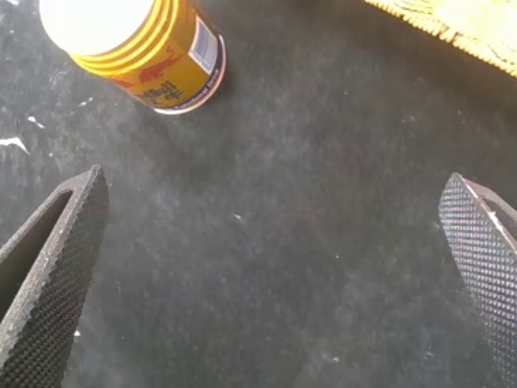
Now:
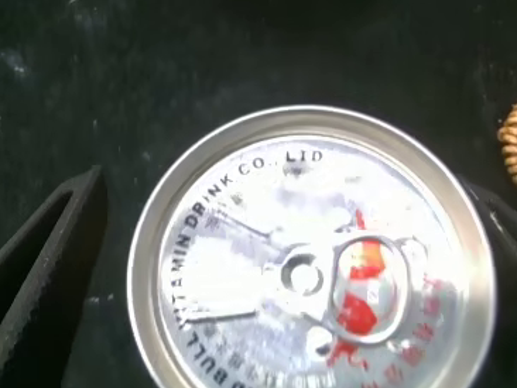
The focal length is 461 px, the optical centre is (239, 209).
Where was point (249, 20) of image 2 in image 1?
out of view
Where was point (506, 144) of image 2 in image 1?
out of view
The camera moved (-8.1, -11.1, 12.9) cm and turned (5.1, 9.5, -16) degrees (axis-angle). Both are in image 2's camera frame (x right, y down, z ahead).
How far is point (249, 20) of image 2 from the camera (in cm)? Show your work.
Same point in image 1: out of view, so can't triangulate
Depth ≈ 18.4 cm
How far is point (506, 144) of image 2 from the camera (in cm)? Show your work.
Same point in image 1: out of view, so can't triangulate
Depth ≈ 16.2 cm
